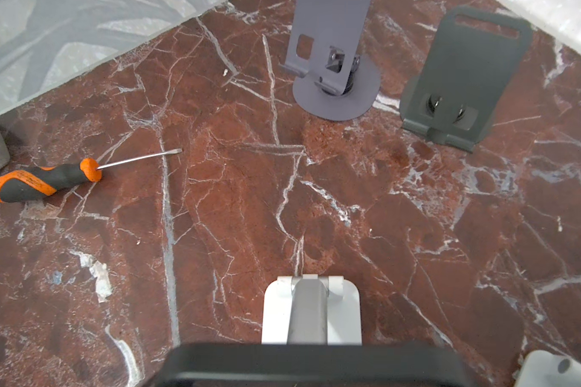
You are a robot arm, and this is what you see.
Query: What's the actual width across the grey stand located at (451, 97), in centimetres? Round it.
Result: 6 cm
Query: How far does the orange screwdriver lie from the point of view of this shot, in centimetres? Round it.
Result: 23 cm
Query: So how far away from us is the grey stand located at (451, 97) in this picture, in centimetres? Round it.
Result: 22 cm
